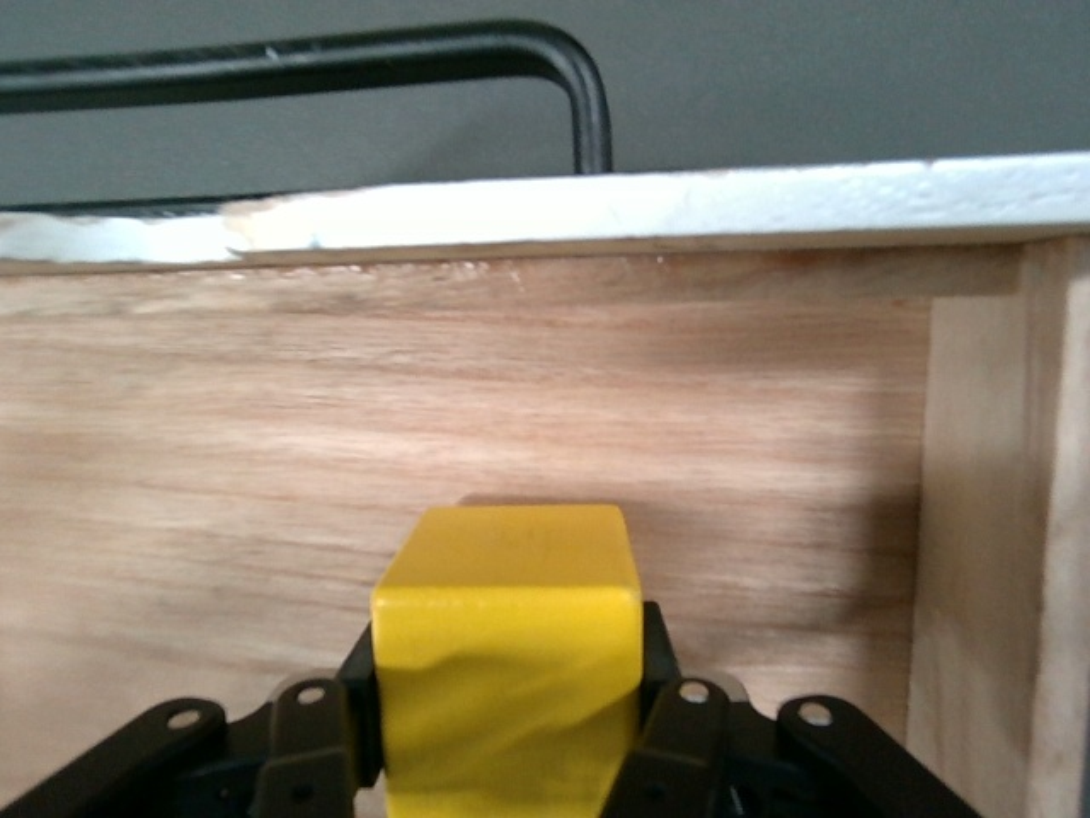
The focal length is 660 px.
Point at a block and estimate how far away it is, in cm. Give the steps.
Position in the image: (508, 609)
Endpoints: (377, 662), (641, 662)
Span in the image = 641 - 377 = 264 px
Real span: about 4.8 cm
Depth = focal length * real span / span in the image = 660 * 4.8 / 264 = 12.0 cm
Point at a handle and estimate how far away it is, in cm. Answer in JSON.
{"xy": [504, 46], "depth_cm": 12.4}
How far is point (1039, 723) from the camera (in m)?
0.116
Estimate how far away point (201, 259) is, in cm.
10.3
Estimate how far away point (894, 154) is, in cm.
24.1
